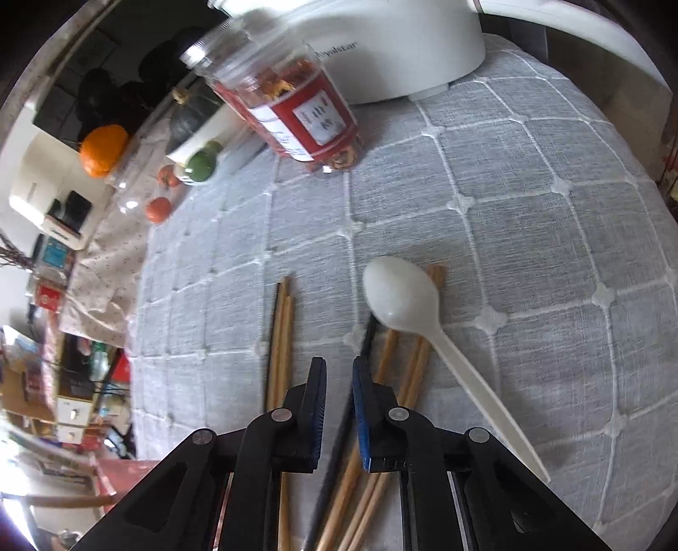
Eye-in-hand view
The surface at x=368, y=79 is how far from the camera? Looks like 0.151 metres.
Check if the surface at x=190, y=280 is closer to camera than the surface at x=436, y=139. nope
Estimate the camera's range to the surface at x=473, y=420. The depth is 0.105 metres.
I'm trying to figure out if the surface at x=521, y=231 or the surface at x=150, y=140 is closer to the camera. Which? That would be the surface at x=521, y=231.
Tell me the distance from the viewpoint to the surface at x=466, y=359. Approximately 0.115 metres.
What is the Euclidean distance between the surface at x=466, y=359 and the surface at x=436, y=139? approx 0.149 metres
